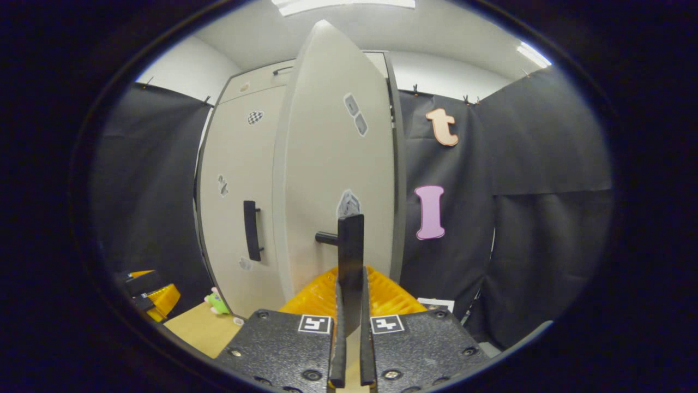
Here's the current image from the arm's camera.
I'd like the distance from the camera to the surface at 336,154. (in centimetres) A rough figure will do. approximately 16 centimetres
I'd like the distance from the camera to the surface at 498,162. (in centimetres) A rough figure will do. approximately 73 centimetres
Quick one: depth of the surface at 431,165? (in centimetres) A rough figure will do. approximately 85 centimetres
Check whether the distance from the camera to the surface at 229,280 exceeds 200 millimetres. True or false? true
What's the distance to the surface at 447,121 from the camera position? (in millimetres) approximately 841 millimetres
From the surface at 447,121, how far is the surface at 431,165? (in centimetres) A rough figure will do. approximately 36 centimetres
